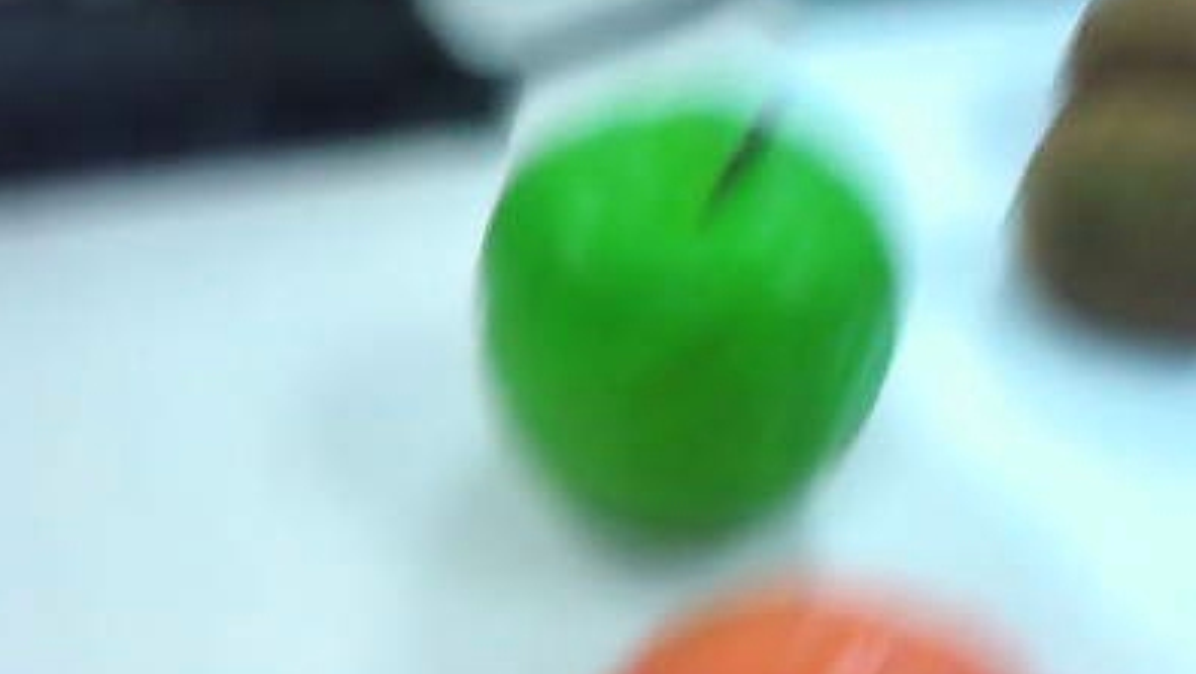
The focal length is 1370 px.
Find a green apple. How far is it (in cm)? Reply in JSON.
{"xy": [687, 262], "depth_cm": 22.9}
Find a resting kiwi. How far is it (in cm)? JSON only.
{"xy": [1173, 232], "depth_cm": 31.5}
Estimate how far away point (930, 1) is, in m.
0.471
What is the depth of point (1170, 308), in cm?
32.5
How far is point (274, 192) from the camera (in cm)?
34.4
